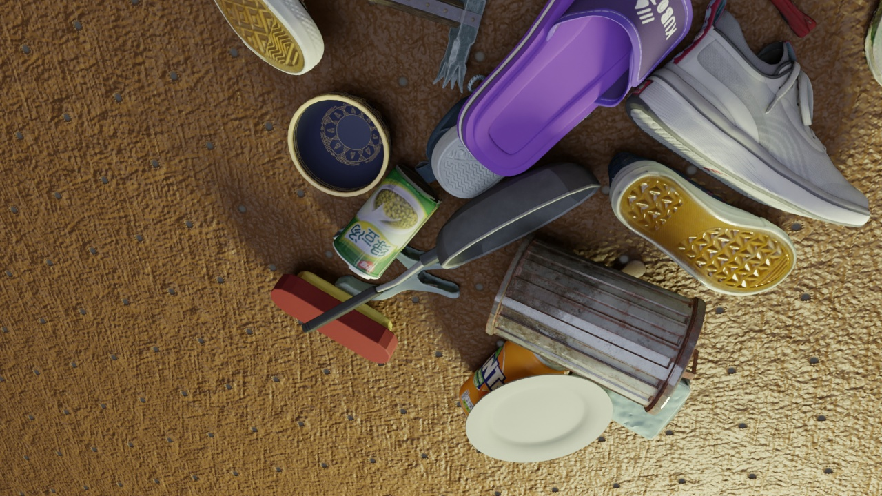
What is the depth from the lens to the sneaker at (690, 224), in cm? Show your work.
Opposite edges: (608, 168), (793, 268)
Physical size parallel to the image plane: about 21.7 cm
Size in pixels = sqrt((793 - 608)^2 + (268 - 168)^2) = 210 px
Focal length: about 630 px
Depth = focal length * physical size / size in pixels = 630 * 21.7 / 210 = 65.1 cm
